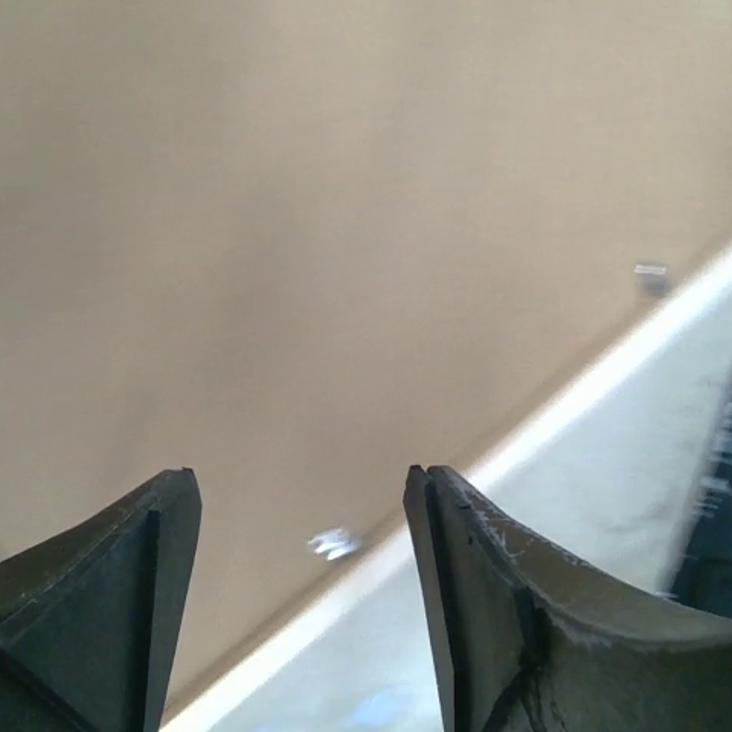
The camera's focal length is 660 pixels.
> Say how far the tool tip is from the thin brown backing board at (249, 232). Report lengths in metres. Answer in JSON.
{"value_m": 0.134}
